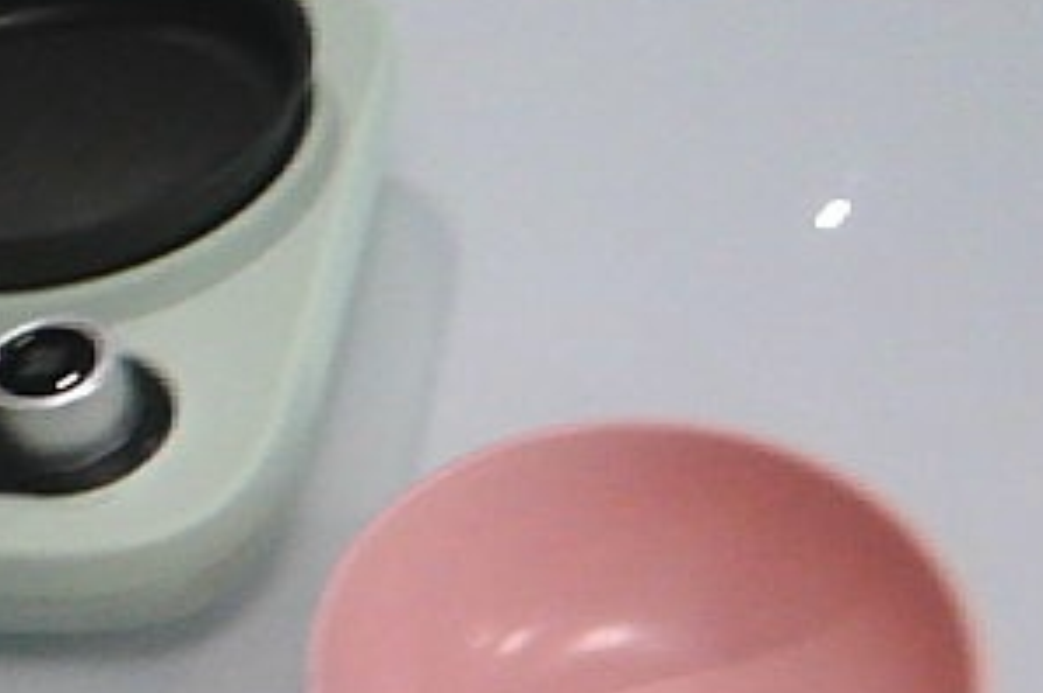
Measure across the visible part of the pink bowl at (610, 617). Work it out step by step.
Real size ≈ 12.6 cm
Edges: (309, 684), (974, 684)
Size in pixels = 974 - 309 = 665 px
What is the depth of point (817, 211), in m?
0.526
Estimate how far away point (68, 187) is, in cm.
46.5
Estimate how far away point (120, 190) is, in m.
0.460
